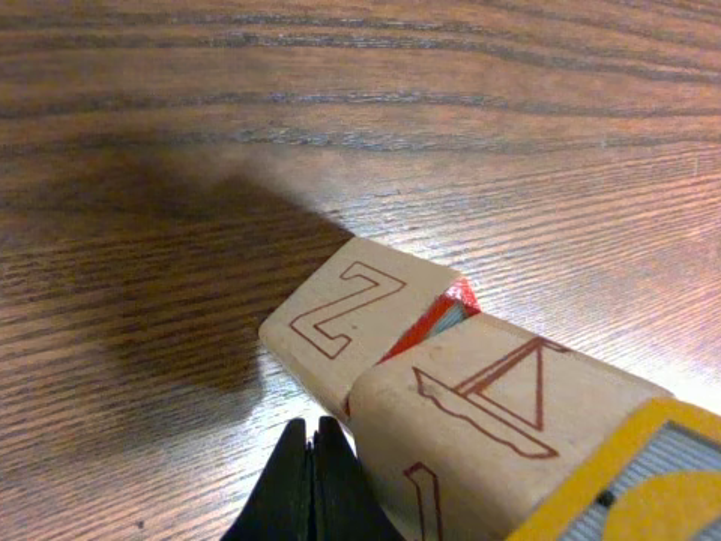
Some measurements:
sensor-to-point at (496,42) distance (inches)	4.6
the point at (114,35) distance from lens (inches)	2.8
the point at (27,513) depth (inches)	3.1
the point at (57,202) or the point at (628,26) in front	point at (57,202)
front-most of the point at (17,247), the point at (153,510)	point at (17,247)
Distance (the point at (114,35), the point at (27,513)) (inches)	3.2
